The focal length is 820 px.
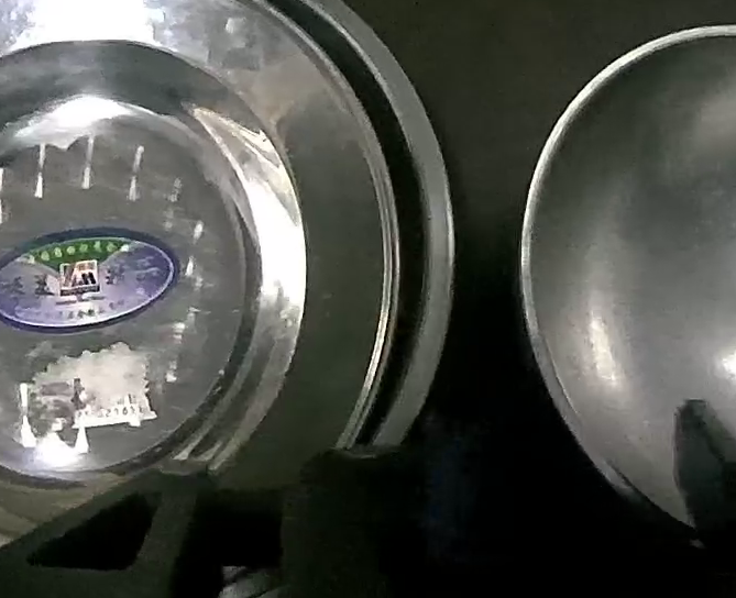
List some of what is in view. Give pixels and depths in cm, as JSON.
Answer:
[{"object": "stacked steel plates", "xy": [106, 236], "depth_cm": 19.5}]

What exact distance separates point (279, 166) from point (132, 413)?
6.7cm

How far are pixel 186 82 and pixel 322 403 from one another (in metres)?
0.09

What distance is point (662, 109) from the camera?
17.2 cm

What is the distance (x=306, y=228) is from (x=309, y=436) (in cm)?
4.8

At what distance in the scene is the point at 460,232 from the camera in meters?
0.21

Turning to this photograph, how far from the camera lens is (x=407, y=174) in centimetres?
18.1

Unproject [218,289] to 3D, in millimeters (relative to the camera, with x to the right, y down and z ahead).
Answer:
(-35, -2, 193)

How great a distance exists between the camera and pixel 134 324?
7.49 inches

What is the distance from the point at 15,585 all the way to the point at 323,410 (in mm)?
101

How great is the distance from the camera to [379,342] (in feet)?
0.56

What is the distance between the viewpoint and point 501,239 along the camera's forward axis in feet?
0.68

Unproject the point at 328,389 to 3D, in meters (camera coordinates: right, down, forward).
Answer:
(-0.009, 0.019, 0.173)

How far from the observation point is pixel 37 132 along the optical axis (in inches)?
7.78

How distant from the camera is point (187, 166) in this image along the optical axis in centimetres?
19.9
